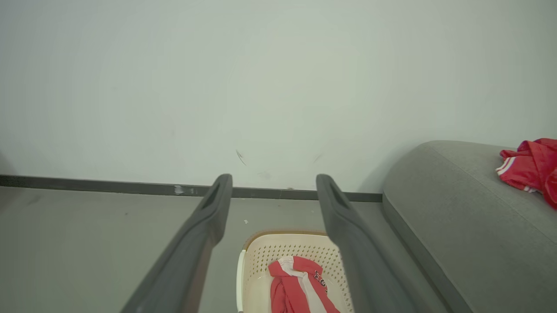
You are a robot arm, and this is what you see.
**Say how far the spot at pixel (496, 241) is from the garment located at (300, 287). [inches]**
17.0 inches.

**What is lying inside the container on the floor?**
A red and white cloth item

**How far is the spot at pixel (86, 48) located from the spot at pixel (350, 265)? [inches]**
26.7 inches.

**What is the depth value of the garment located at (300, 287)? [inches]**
19.9 inches.

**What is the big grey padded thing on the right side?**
It looks like a sofa

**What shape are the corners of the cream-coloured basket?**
Rounded

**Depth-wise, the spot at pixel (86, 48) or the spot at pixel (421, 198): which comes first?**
The spot at pixel (86, 48).

